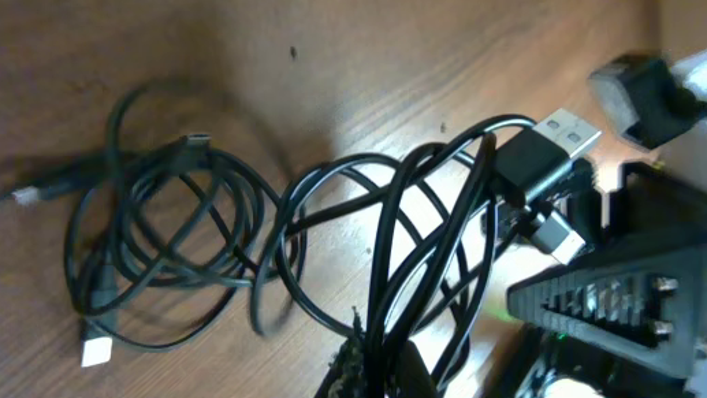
Operator: ok so the point at (324,324) and the point at (67,235), which one is further away from the camera in this shot
Tell me briefly.
Robot: Probably the point at (324,324).
Operator: What's the depth to the point at (256,259)? Roughly is fine. Tell me briefly.
Robot: 28 cm or so.
Operator: Depth comparison between the point at (235,38) and the point at (575,22): which is farther? Answer in a sentence.
Robot: The point at (575,22) lies farther out.
Operator: I'd like to know the distance between the point at (575,22) and the point at (67,235). Roughly is fine. Answer in a sentence.
Robot: I'd say 56 cm.
